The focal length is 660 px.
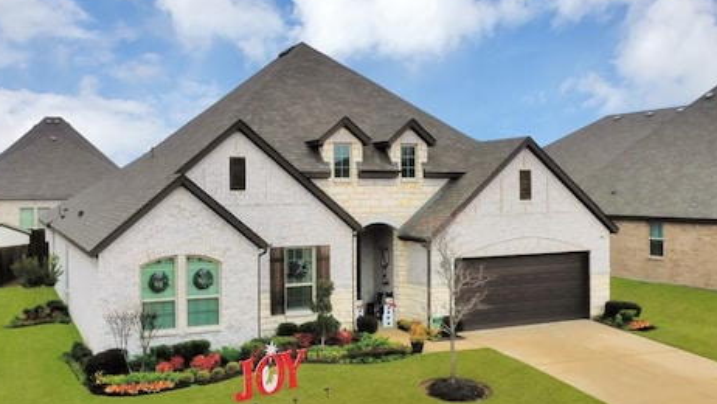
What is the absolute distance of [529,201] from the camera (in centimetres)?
2436

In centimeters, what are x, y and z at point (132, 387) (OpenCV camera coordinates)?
(-552, 454, 1627)

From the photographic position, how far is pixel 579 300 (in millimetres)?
25268

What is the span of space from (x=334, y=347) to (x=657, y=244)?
66.8 feet

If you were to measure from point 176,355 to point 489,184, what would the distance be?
12200mm

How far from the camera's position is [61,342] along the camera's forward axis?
21710mm

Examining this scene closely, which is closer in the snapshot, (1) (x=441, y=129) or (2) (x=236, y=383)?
(2) (x=236, y=383)

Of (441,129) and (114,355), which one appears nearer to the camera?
(114,355)

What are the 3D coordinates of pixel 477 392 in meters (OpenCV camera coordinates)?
(2.93, 4.68, 16.13)

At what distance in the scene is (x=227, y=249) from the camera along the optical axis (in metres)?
19.8

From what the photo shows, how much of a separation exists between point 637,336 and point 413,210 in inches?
360

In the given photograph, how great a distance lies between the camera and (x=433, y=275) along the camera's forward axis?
913 inches

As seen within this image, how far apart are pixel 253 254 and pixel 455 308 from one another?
7495 mm

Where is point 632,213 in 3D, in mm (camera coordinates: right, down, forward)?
(14312, 606, 33894)

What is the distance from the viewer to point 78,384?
16985 millimetres

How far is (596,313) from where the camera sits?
2510cm

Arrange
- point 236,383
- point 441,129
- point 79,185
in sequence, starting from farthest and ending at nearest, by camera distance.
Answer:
1. point 79,185
2. point 441,129
3. point 236,383

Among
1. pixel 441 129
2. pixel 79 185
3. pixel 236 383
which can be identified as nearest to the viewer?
pixel 236 383

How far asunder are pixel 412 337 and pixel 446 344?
1.14 metres

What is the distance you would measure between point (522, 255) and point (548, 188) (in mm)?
2724

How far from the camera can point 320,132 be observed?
84.9ft

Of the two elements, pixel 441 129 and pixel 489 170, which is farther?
pixel 441 129

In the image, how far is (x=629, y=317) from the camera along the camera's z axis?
23.8m
